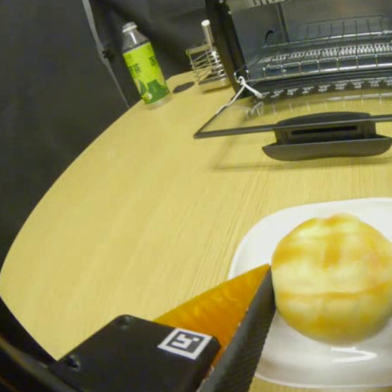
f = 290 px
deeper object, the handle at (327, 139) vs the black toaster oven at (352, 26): the black toaster oven
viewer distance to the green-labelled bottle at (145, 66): 509mm
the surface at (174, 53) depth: 730mm
